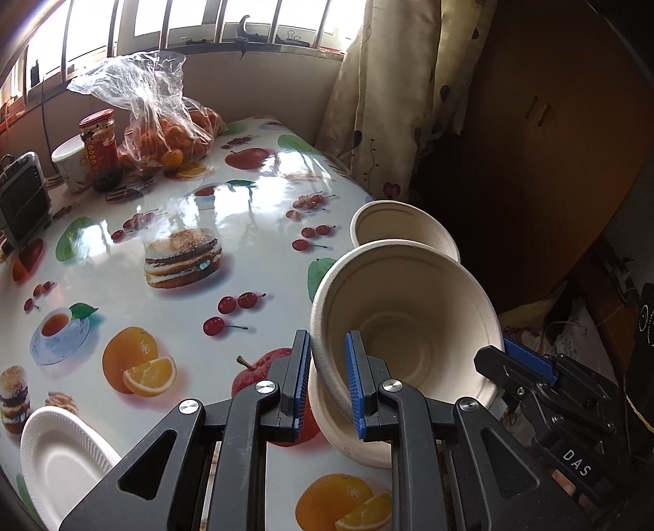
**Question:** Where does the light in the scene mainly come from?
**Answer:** Daylight from the window

**Question:** What's the distance to the table at [254, 278] from the camera position? No need to be exact.
**Answer:** 25 centimeters

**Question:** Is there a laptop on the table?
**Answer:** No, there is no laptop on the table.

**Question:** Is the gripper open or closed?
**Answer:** Open

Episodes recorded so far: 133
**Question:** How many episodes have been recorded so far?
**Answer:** 133 episodes

